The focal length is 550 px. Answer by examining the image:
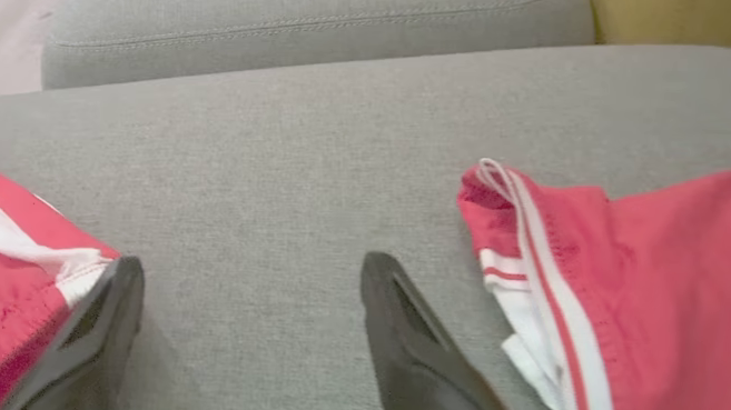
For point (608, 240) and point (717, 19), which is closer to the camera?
point (608, 240)

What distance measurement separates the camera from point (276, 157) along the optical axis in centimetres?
31.3

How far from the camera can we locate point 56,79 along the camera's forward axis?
1.715 feet

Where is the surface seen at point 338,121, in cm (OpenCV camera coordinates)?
(-1.7, -5.1, 33.9)

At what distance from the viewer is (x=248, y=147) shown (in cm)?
31.9

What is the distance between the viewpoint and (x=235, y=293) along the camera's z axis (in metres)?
0.24

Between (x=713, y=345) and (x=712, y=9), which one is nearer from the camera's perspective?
(x=713, y=345)

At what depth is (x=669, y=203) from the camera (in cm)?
25.3

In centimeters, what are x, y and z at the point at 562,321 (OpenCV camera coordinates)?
(6.9, 4.2, 21.3)

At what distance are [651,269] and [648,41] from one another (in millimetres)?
372

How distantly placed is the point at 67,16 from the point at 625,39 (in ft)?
1.77

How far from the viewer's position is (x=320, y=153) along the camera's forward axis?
31.4 centimetres

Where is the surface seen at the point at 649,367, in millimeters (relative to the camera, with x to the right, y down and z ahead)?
(90, 53, 197)

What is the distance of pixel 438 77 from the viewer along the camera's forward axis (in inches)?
15.05

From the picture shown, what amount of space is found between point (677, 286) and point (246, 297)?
0.16 metres

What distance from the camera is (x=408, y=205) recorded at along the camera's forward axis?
0.28m

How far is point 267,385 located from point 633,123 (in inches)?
9.87

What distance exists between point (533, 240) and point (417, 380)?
161 mm

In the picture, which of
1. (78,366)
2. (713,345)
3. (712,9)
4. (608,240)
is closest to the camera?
(78,366)

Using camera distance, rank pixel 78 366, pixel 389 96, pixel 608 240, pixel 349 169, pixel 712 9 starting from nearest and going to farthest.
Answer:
pixel 78 366
pixel 608 240
pixel 349 169
pixel 389 96
pixel 712 9

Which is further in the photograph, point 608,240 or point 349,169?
point 349,169

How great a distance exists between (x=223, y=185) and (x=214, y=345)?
0.328 ft

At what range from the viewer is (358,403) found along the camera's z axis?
0.21 meters
